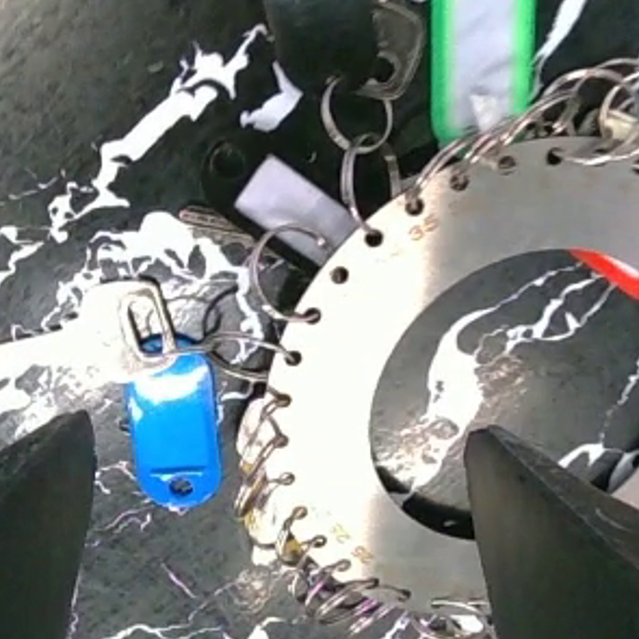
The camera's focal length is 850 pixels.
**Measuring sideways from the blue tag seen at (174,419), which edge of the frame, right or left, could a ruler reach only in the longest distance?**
Right

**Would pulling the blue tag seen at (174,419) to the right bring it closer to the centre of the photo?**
Yes

